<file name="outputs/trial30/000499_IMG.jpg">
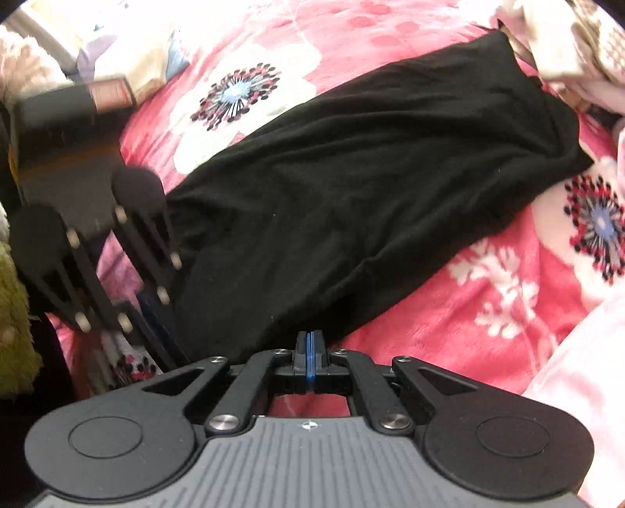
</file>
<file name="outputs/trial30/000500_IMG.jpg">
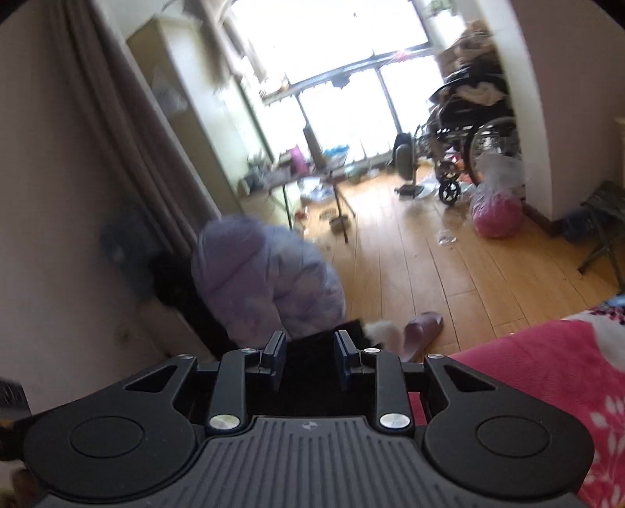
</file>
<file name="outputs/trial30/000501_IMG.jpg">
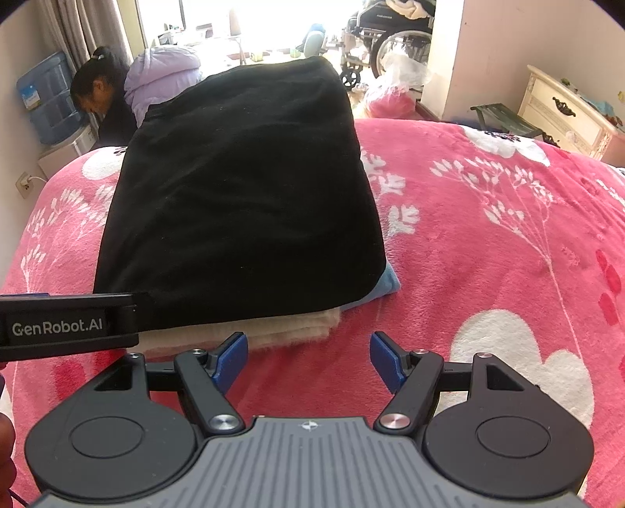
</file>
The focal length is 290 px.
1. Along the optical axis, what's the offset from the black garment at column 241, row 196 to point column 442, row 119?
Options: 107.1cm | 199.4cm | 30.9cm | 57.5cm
107.1cm
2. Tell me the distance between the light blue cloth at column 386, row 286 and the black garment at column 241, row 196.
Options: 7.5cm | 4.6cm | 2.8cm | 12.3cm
12.3cm
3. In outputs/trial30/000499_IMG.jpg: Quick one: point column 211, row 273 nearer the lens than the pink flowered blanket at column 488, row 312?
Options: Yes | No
No
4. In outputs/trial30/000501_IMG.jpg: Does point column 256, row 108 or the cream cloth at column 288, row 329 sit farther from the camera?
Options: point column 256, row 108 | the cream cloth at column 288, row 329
point column 256, row 108
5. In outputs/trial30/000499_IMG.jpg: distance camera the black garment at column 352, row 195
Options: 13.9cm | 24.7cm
24.7cm
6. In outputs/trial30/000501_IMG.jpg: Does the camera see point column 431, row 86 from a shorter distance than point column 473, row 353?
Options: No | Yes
No
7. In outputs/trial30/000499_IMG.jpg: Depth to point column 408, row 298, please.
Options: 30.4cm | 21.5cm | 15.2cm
21.5cm
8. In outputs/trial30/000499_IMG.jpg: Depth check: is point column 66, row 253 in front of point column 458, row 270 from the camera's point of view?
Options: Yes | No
Yes
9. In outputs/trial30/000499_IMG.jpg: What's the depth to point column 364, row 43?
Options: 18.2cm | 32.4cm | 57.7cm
32.4cm
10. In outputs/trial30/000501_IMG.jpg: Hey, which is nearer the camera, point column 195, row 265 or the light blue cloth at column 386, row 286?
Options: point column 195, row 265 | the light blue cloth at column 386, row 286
point column 195, row 265
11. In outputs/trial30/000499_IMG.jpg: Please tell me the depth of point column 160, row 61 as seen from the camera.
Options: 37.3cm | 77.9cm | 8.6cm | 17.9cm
37.3cm
